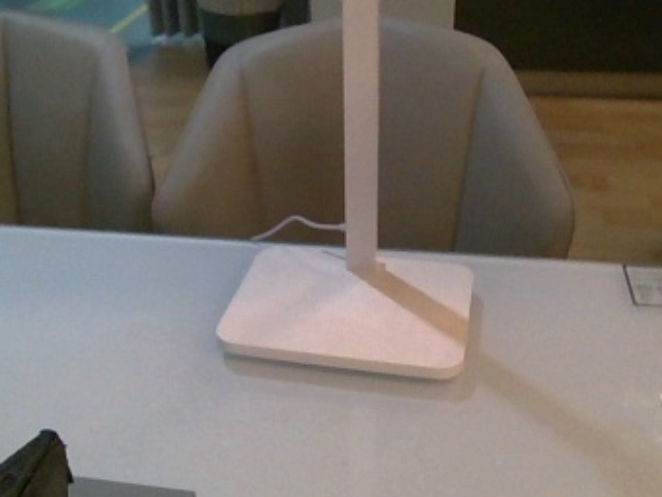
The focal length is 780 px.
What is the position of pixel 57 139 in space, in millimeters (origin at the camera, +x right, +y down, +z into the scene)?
(-344, -136, 977)

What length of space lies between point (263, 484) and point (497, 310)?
0.976ft

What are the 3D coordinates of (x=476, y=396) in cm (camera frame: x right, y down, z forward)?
(11.7, 12.0, 62.5)

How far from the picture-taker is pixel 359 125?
0.661 meters

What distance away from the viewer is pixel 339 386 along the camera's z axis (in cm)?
63.8

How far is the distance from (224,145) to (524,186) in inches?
13.72

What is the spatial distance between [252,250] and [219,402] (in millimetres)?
248

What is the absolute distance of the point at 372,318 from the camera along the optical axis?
2.220 feet

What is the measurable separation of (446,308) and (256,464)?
0.229m

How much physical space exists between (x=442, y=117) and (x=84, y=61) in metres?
0.440

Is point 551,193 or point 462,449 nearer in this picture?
point 462,449

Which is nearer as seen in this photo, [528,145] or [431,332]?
[431,332]

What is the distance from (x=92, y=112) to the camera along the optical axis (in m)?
0.946

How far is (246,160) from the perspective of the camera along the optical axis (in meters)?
0.938

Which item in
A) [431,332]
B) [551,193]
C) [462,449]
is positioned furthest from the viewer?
[551,193]

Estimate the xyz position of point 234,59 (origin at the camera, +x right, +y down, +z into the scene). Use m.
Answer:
(-0.115, -0.225, 0.938)

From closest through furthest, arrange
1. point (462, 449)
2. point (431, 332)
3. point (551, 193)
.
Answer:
point (462, 449) < point (431, 332) < point (551, 193)

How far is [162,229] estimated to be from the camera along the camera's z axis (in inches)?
34.95

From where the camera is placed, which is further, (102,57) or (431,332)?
(102,57)

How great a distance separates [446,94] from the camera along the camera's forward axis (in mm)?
936

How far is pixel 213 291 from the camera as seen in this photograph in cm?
76.8

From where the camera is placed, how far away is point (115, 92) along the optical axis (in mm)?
936

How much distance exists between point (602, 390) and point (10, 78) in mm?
807
